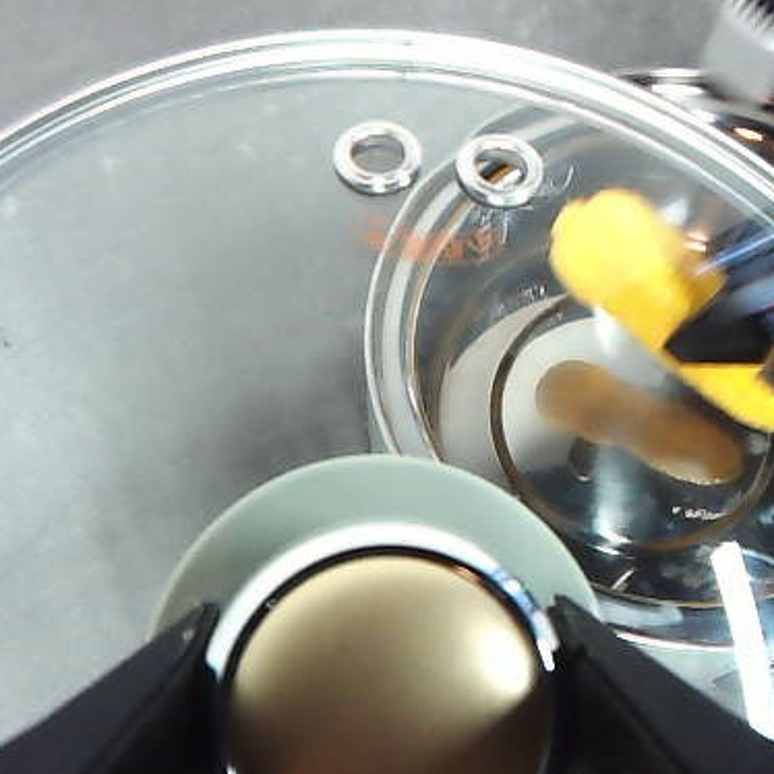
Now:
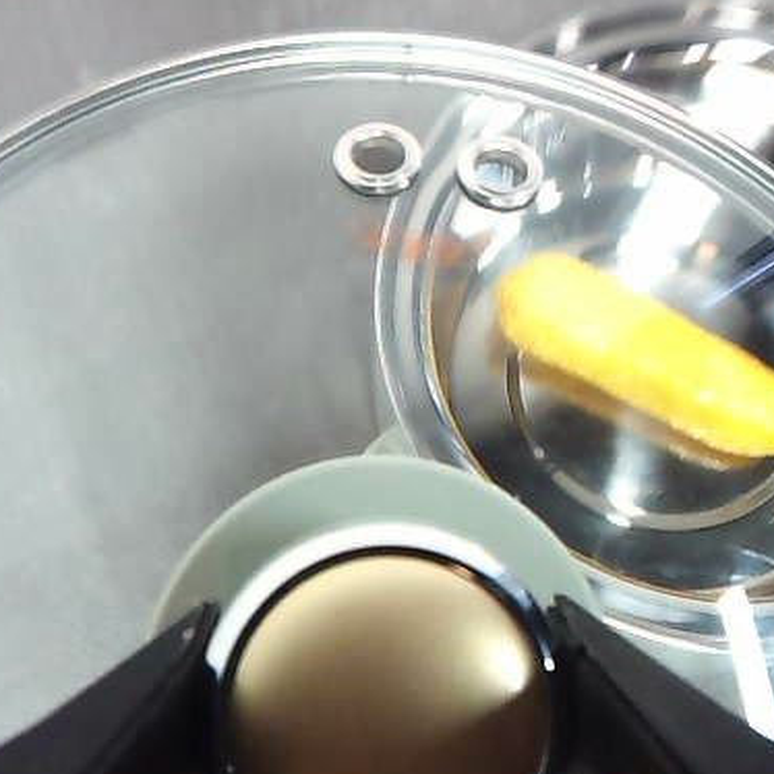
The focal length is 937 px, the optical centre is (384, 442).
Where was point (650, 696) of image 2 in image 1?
on the gripper
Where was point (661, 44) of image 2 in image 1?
hidden
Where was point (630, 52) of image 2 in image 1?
hidden
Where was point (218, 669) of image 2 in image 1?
on the gripper
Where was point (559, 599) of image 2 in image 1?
on the gripper
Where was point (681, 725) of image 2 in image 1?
on the gripper
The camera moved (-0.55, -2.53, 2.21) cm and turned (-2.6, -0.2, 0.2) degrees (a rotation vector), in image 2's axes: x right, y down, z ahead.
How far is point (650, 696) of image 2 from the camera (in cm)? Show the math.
Match in image 1: it moves with the camera, so can't triangulate
Estimated depth ~ 9.9 cm
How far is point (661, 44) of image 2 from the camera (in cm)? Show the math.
Match in image 1: hidden, so can't triangulate
Estimated depth ~ 35.5 cm
